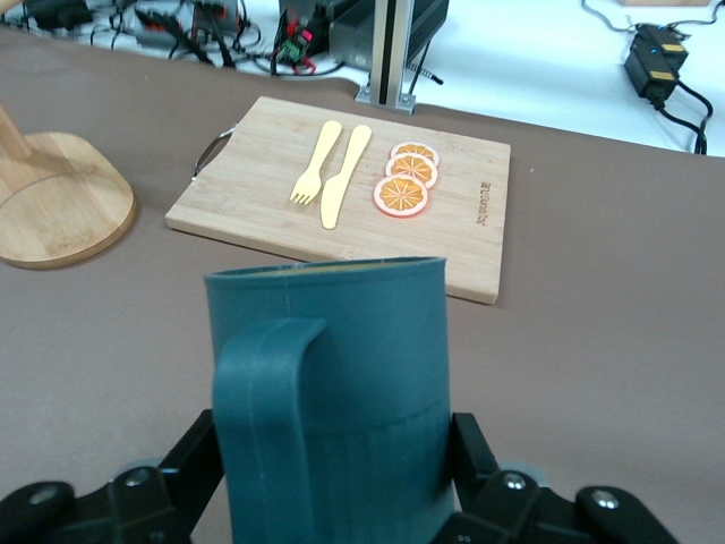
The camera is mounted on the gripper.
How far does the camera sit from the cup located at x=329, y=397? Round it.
Depth: 11 cm.

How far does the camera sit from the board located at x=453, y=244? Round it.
Depth: 43 cm.

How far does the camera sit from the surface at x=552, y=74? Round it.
Depth: 72 cm.

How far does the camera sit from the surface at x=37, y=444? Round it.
Depth: 31 cm.

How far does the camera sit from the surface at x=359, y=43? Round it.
Depth: 66 cm.

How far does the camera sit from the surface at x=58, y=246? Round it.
Depth: 41 cm.

